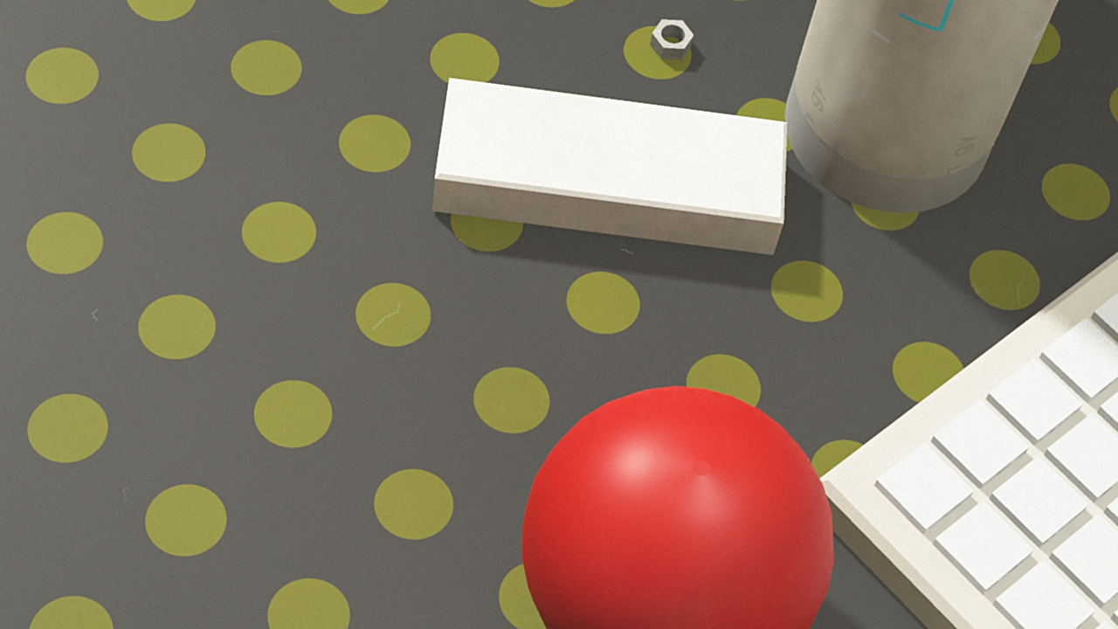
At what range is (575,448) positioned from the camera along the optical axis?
1.497 feet

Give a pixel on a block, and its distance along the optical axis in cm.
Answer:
(611,167), 54.4 cm

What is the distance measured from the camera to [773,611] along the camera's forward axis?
444 mm

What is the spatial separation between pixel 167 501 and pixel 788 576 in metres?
0.15

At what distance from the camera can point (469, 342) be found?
531mm

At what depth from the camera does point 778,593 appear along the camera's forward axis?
1.455 ft

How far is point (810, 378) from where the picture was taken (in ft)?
1.76

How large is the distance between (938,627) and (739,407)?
0.08 metres

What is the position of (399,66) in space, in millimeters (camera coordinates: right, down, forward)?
(-42, -65, 574)

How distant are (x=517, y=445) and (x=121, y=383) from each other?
9.4cm

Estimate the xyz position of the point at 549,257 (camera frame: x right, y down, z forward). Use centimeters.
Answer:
(-0.2, -1.4, 54.7)

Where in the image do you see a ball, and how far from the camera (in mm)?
(677, 520), 437 mm

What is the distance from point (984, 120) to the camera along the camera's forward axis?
53.9 cm

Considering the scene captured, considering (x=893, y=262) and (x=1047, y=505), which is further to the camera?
(x=893, y=262)

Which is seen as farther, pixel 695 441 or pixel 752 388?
pixel 752 388

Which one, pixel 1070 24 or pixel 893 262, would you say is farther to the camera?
pixel 1070 24

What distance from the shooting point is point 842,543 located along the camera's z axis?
0.51 metres

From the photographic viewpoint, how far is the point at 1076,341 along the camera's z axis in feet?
1.73

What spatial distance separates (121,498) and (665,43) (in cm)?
18.9
